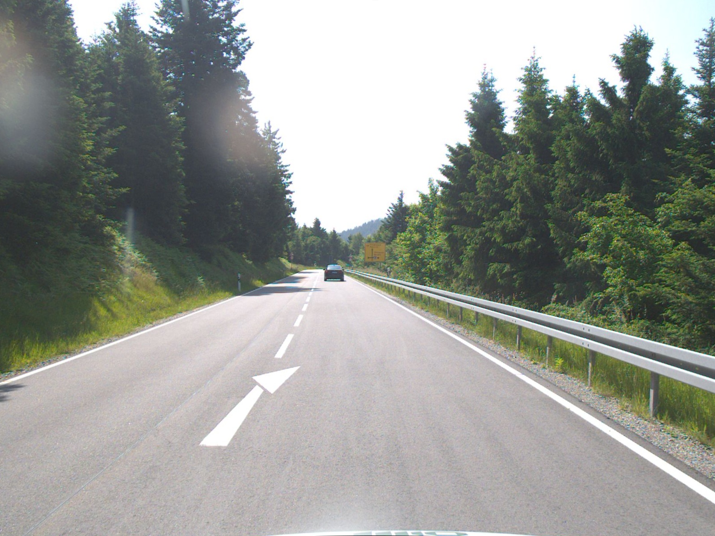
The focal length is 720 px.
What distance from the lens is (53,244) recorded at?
2003 cm

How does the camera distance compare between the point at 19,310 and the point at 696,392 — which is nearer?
the point at 696,392

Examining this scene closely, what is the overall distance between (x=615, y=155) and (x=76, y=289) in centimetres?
2132

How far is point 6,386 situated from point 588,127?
27888 mm

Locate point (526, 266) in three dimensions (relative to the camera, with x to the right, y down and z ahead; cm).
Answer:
(844, -8, 3597)

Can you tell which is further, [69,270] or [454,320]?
[69,270]

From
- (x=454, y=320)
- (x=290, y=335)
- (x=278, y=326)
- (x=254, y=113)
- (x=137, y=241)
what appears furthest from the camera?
(x=254, y=113)

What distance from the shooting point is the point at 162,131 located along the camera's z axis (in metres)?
42.5

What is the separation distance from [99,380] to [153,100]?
34.0 m

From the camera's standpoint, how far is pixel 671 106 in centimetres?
3042

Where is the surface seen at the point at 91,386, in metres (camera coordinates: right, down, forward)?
(-3.50, 1.49, 9.58)

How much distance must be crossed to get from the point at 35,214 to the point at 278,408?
14615 mm

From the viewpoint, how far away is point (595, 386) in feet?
30.9

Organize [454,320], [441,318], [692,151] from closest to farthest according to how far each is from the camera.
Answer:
[454,320]
[441,318]
[692,151]

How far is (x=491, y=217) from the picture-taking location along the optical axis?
3913 cm

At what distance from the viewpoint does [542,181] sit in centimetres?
3406

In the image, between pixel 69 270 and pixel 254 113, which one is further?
pixel 254 113

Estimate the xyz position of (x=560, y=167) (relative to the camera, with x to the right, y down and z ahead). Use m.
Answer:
(8.96, -4.22, 31.69)

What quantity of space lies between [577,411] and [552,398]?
0.83 meters

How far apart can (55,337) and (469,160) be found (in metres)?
33.2

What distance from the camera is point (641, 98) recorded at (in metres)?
29.4

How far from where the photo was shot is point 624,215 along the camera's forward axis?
25687 millimetres

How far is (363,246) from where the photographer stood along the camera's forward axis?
7732 centimetres
